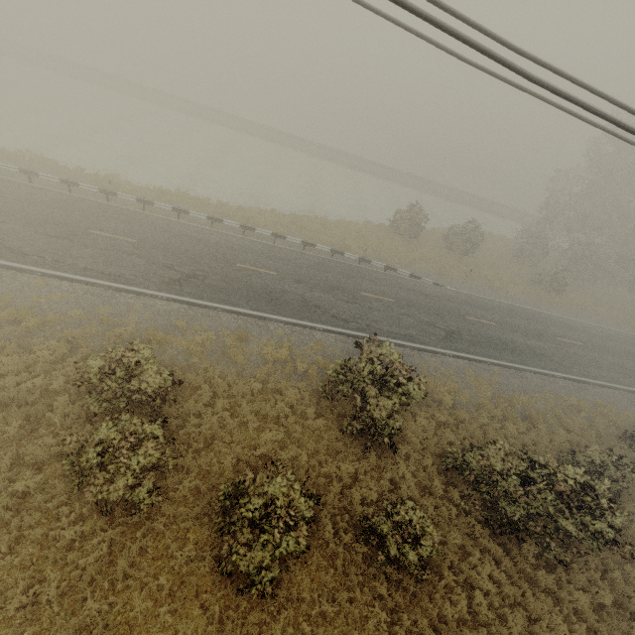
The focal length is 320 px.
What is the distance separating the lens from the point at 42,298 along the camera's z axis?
40.8 ft

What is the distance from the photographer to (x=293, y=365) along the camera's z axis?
526 inches

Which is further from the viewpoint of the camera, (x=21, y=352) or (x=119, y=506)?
(x=21, y=352)

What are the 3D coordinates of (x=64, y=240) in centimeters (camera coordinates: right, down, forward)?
(-1195, -364, 1502)

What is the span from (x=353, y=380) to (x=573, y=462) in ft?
33.9

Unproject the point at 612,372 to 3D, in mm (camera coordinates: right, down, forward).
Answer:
(19451, 3629, 20922)

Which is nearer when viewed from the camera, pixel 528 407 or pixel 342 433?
pixel 342 433

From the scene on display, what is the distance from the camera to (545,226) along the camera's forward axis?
31.9 m

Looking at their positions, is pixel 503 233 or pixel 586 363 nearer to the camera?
pixel 586 363

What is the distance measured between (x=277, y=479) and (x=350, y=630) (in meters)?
4.40

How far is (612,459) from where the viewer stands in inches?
487

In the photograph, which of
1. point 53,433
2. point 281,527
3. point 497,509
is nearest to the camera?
point 281,527

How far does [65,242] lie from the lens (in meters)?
14.9

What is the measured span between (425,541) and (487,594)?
137 inches

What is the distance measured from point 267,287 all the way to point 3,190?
14.6m

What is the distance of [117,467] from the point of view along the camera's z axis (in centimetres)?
724

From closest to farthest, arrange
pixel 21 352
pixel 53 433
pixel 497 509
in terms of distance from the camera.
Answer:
1. pixel 53 433
2. pixel 21 352
3. pixel 497 509
